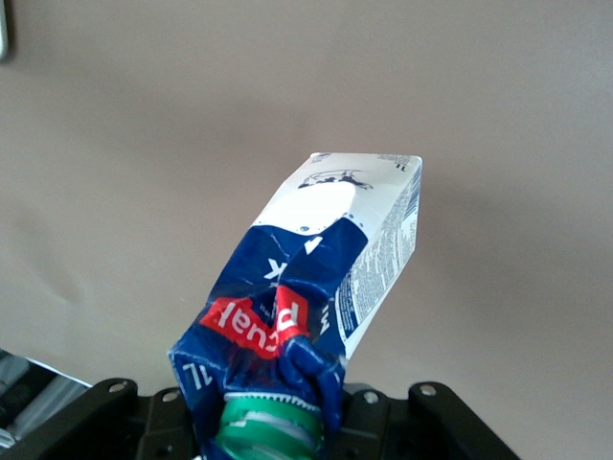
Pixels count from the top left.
- Range to the surface at column 131, row 298?
(A) 24 inches (B) 46 inches
- A
- Between the surface at column 17, row 206 and the surface at column 249, row 284, how far is it?
(A) 91 inches (B) 24 inches (C) 47 inches
- B
- farther from camera: the surface at column 294, row 391 or the surface at column 142, row 216?
(A) the surface at column 142, row 216 (B) the surface at column 294, row 391
- A
